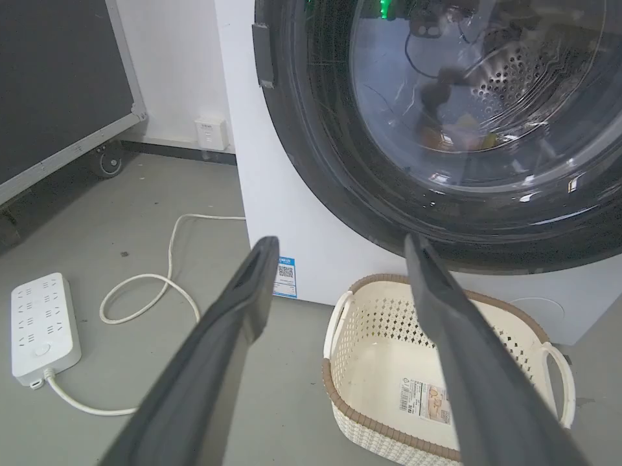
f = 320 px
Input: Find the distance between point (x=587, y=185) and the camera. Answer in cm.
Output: About 32.9 centimetres
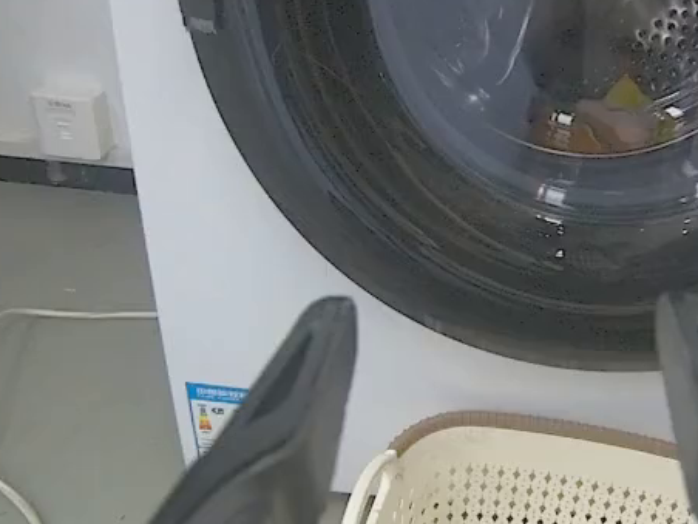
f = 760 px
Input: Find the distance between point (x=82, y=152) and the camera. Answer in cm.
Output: About 122.8 centimetres
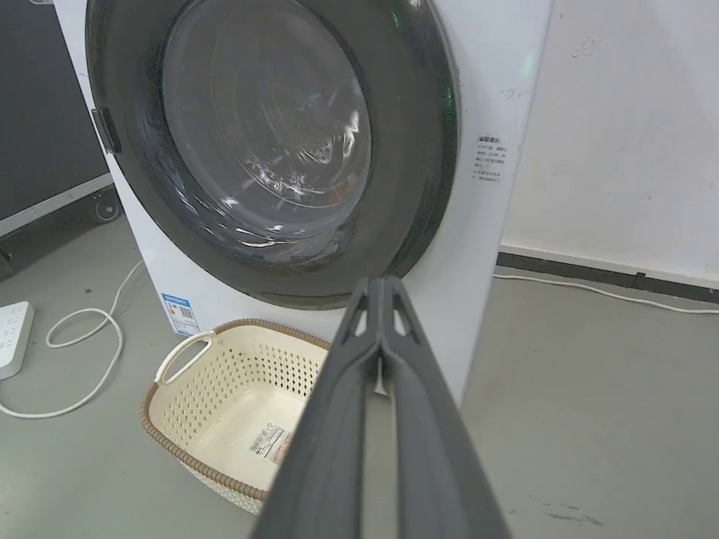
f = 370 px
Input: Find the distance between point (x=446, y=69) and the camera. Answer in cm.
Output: About 31.8 centimetres
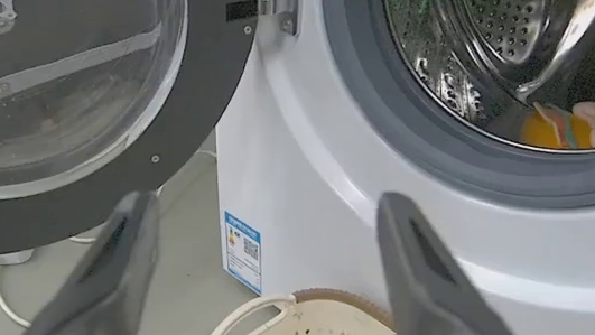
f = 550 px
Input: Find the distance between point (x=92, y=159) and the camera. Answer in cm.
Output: About 41.3 centimetres
